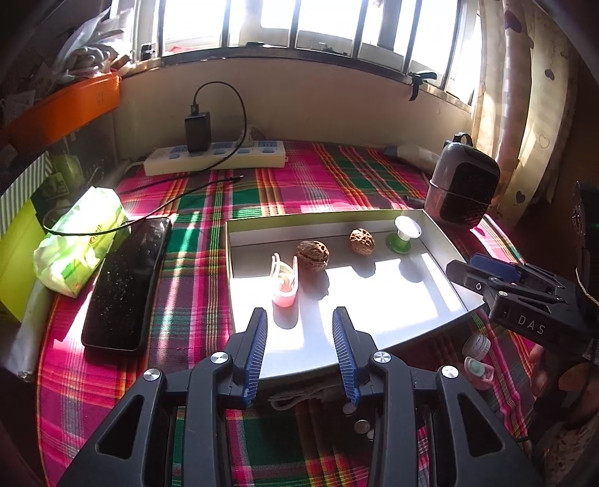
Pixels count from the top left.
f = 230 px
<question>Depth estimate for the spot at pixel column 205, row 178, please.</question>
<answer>33.4 cm</answer>
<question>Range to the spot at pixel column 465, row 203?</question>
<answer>27.3 cm</answer>
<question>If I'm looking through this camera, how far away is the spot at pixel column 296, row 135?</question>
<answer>47.3 cm</answer>
